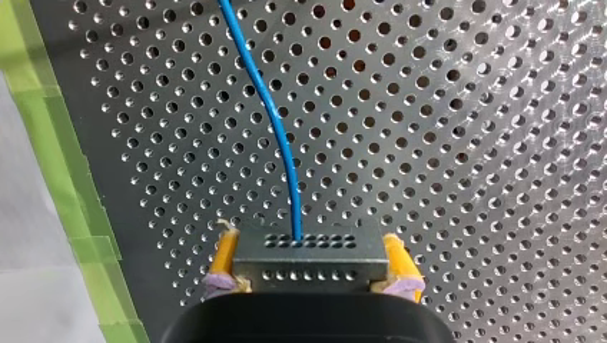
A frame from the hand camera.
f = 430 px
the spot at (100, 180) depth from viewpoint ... 35 centimetres
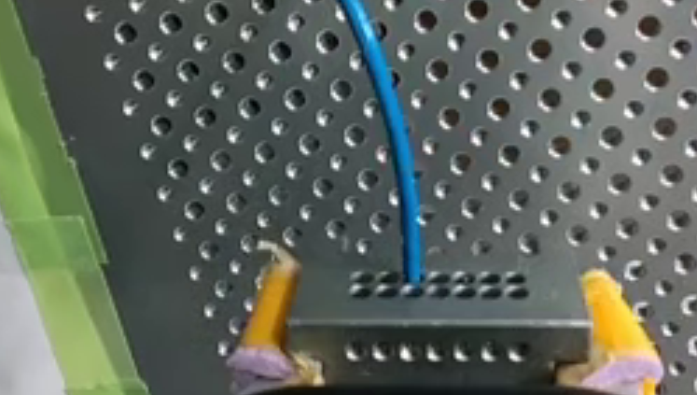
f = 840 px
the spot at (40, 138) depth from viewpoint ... 38 centimetres
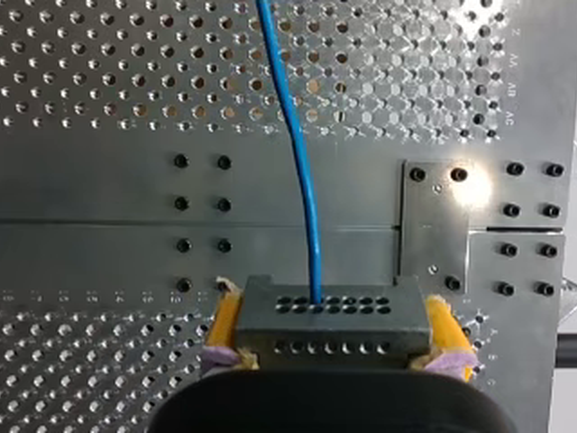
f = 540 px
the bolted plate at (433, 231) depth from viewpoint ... 39 centimetres
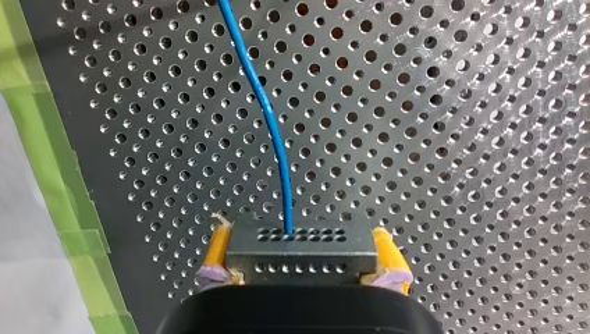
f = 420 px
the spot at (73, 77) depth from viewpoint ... 32 centimetres
